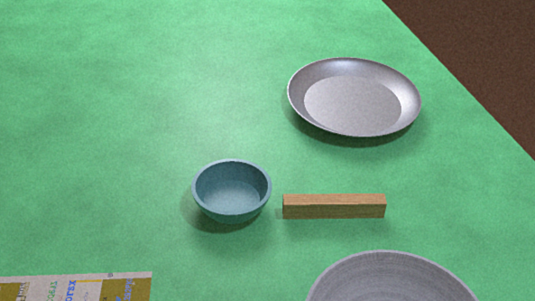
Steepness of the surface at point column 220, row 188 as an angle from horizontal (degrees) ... 0
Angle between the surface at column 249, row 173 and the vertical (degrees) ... 21
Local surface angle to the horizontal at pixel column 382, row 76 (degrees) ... 31
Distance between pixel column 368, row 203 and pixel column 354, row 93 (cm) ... 22
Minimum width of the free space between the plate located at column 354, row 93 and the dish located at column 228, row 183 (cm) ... 10
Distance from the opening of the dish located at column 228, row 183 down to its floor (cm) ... 2
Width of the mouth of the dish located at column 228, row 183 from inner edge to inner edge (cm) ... 7
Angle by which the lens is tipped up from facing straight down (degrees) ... 49
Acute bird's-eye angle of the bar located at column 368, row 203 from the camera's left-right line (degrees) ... 2
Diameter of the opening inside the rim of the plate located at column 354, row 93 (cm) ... 17
